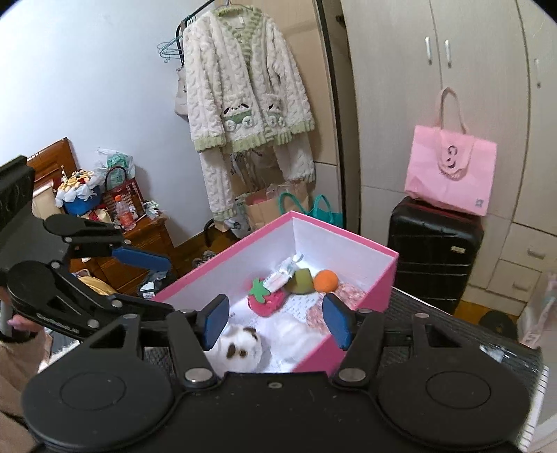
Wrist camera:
farthest of pixel 352,150 and pixel 307,263: Pixel 352,150
farthest of pixel 77,118 and pixel 483,188: Pixel 77,118
depth to pixel 219,201: 1109 mm
distance from camera to pixel 378,238: 1177 mm
3D dist pixel 352,150 to pixel 77,118: 1438 mm
pixel 176,269 distance to camera: 1270 mm
pixel 378,238–pixel 176,269 distance: 1022 mm
